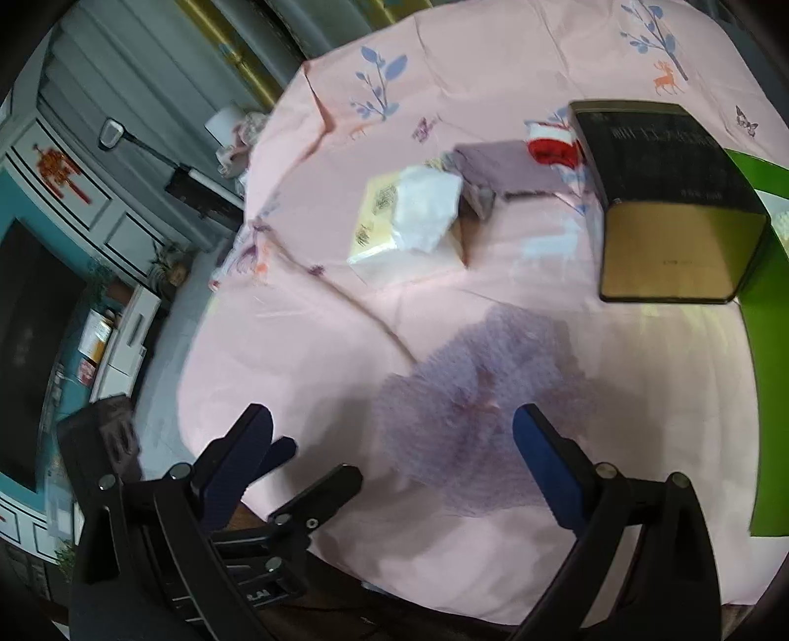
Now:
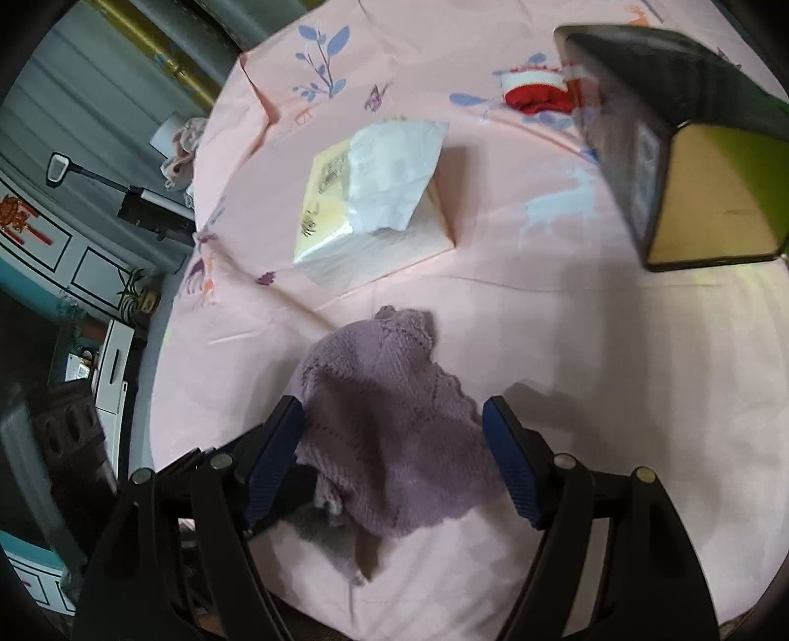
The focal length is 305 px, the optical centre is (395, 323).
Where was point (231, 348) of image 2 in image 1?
[279, 321]
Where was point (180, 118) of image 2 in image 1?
[238, 108]
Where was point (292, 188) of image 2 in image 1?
[344, 199]
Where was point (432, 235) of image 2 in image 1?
[450, 257]
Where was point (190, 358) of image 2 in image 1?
[236, 326]
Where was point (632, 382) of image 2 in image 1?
[574, 376]
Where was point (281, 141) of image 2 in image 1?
[335, 151]
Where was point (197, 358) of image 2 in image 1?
[244, 327]
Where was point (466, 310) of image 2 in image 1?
[466, 314]
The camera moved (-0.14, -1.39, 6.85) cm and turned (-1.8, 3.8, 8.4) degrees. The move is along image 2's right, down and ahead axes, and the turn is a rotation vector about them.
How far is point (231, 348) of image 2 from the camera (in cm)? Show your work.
Same point in image 1: (279, 321)
Lens distortion: too large to triangulate
Depth by eye ~ 25.1 cm
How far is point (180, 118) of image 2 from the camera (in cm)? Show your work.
Same point in image 1: (238, 108)
Lens distortion: too large to triangulate
Depth by eye ~ 70.6 cm
